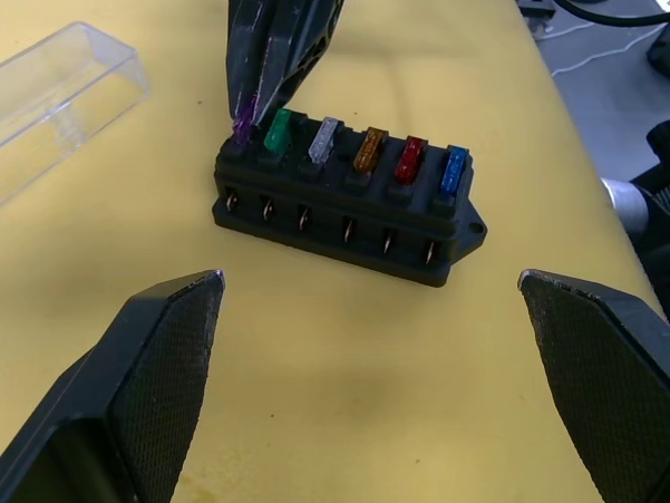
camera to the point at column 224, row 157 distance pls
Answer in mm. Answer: 161 millimeters
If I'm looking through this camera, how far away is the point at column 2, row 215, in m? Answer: 0.17 meters
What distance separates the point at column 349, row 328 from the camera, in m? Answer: 0.16 meters
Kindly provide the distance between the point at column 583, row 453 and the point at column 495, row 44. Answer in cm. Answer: 25 centimeters
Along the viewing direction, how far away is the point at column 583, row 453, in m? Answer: 0.08 meters
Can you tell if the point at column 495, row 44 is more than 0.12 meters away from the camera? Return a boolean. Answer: true
